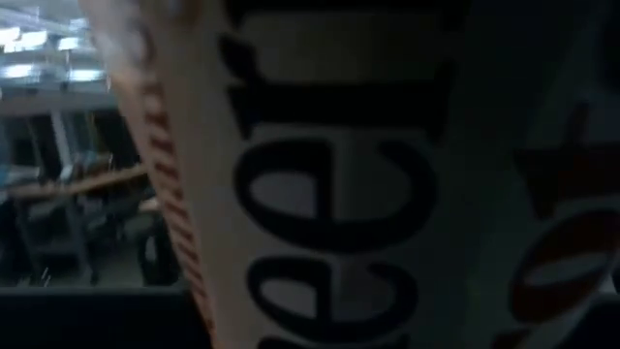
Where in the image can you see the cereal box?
(368, 174)

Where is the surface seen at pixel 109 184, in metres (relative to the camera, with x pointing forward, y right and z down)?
(3.497, -2.271, 0.081)

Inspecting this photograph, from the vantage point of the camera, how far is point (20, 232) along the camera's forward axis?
3075 millimetres

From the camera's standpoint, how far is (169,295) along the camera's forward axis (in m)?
0.039

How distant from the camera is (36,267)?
123.45 inches

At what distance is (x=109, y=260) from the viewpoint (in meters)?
3.578

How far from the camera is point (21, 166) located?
3.306m

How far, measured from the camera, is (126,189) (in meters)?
3.704

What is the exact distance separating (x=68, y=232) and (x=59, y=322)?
13.322 feet

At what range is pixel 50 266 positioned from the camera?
126.28 inches

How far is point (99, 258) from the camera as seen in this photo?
11.557 ft

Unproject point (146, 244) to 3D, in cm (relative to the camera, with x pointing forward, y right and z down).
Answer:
(305.7, -162.0, 66.0)
